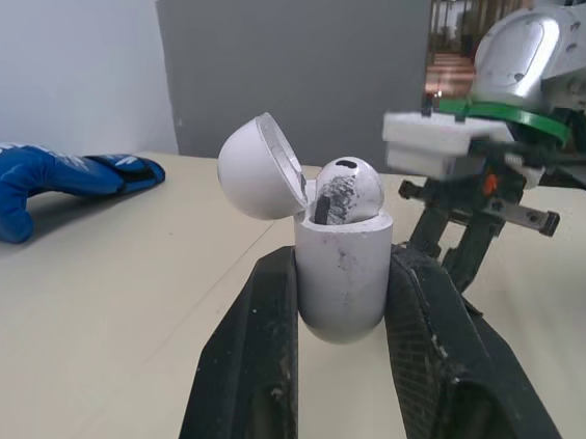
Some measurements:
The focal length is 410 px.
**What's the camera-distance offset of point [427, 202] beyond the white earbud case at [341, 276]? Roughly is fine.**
7 in

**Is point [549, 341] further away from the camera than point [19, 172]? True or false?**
false

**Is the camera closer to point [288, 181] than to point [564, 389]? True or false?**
true

